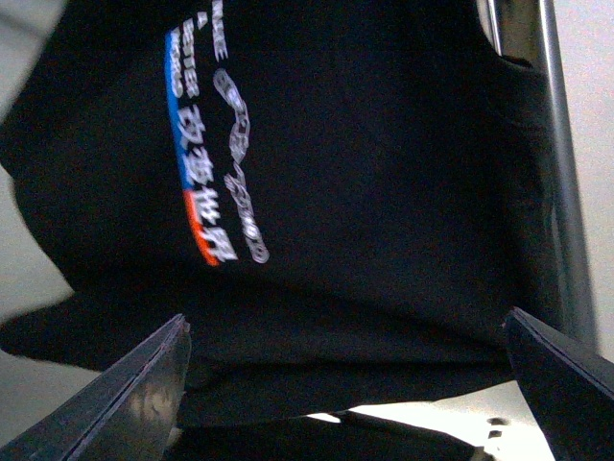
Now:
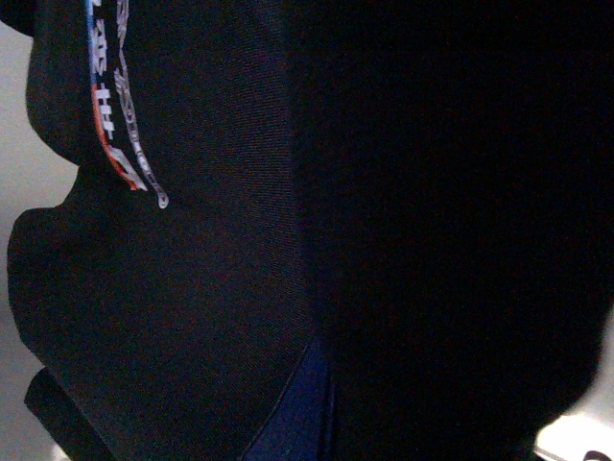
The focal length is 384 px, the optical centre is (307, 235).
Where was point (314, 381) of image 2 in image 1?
on the gripper
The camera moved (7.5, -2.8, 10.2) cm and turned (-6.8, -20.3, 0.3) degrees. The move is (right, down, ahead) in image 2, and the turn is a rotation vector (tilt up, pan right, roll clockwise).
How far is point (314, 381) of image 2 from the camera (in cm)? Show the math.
Same point in image 1: it moves with the camera, so can't triangulate
Depth by eye ~ 7.4 cm
